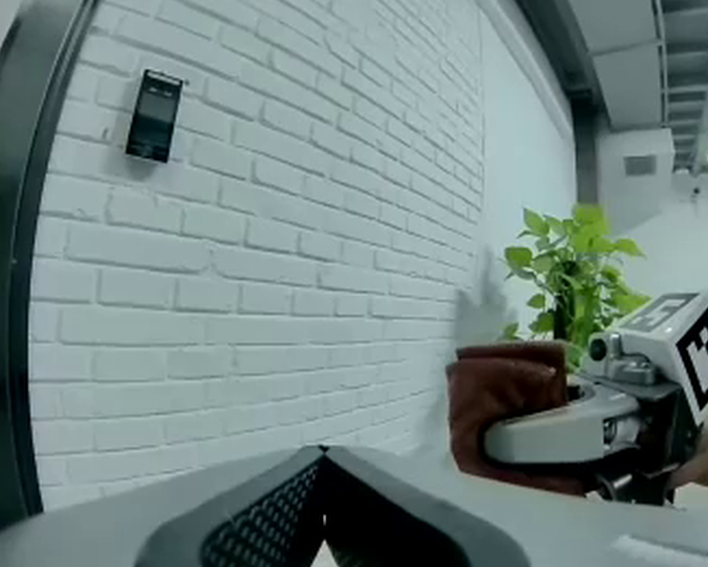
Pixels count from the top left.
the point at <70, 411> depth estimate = 39.2 cm
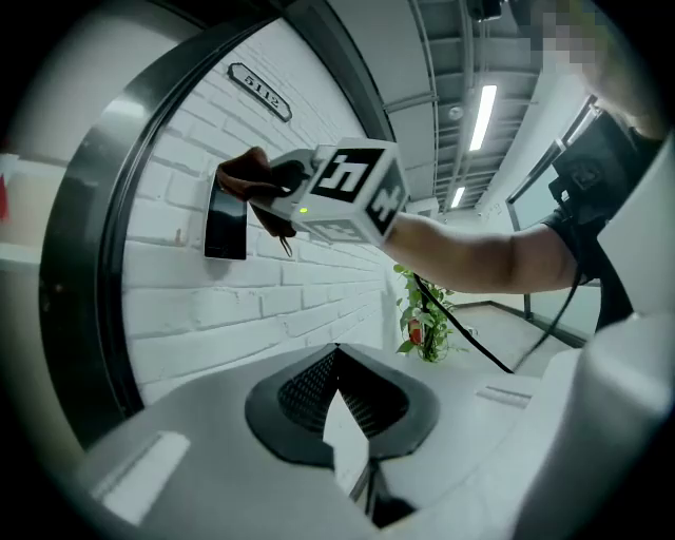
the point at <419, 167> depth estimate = 230.1 cm
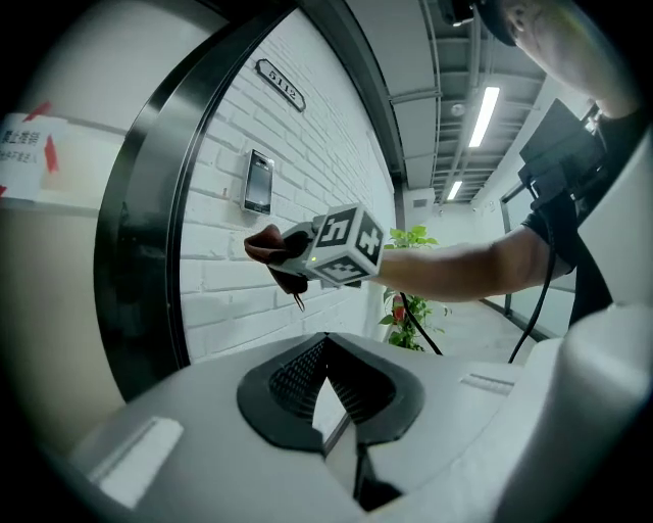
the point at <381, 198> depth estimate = 188.5 cm
